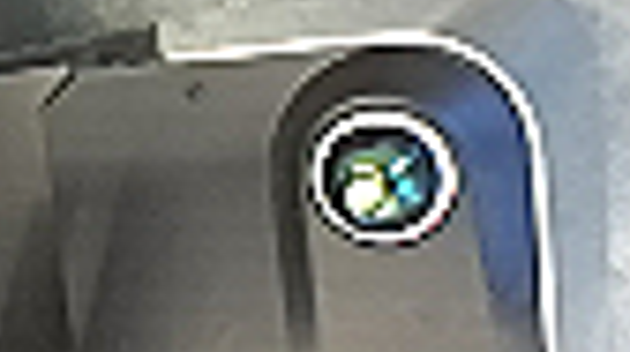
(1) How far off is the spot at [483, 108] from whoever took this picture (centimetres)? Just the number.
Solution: 25.7
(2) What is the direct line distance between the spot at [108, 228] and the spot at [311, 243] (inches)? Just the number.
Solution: 4.2
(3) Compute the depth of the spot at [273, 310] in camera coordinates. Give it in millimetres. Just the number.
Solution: 297
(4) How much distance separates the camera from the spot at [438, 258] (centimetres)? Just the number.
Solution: 26.8
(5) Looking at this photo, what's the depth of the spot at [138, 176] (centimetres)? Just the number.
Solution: 31.3
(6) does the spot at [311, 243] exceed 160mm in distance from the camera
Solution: yep
